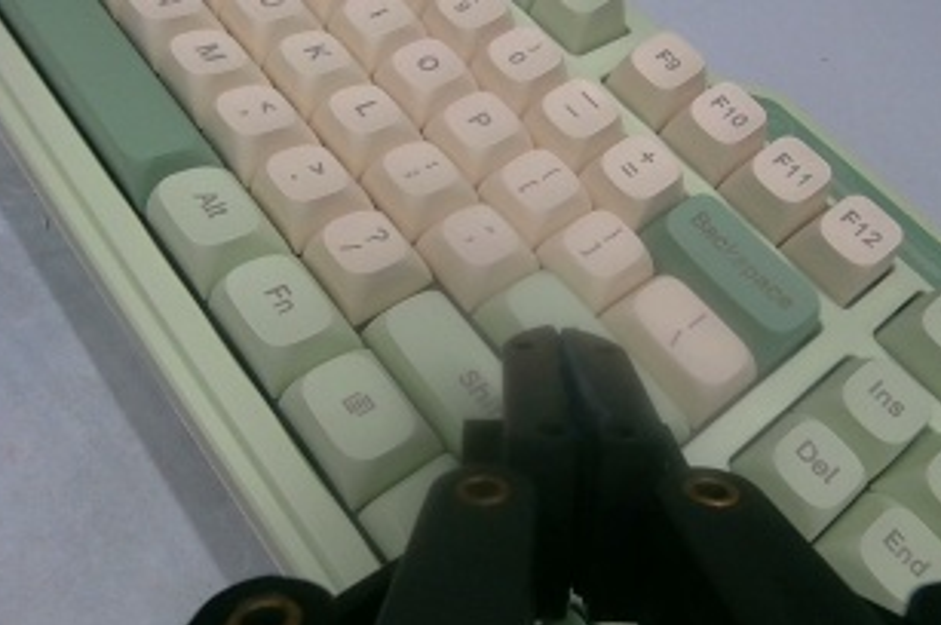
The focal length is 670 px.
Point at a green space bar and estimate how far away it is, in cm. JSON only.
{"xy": [142, 133], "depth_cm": 12.3}
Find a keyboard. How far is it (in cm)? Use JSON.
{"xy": [363, 185], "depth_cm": 13.1}
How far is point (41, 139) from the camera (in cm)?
12.8
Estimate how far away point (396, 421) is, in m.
0.10
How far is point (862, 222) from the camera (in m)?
0.13
